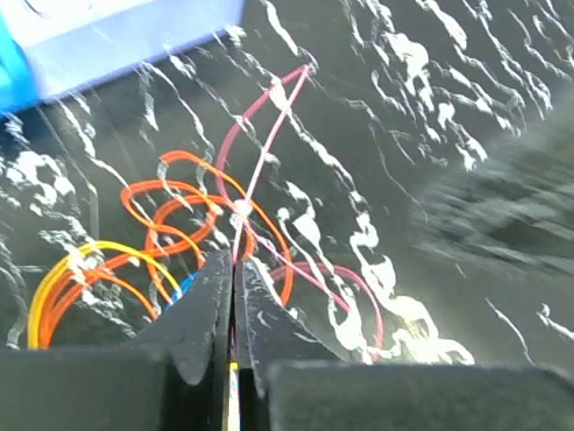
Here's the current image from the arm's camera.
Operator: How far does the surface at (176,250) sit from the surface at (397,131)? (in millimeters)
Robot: Looks like 196 millimeters.
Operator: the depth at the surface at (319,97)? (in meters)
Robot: Approximately 0.421 meters.
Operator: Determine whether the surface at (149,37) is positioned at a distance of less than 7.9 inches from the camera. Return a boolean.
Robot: False
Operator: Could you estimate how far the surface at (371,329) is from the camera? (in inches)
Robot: It's 14.2 inches away.
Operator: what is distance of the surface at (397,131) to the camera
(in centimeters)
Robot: It's 42.4 centimeters away.
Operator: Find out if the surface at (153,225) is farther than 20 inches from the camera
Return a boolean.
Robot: False
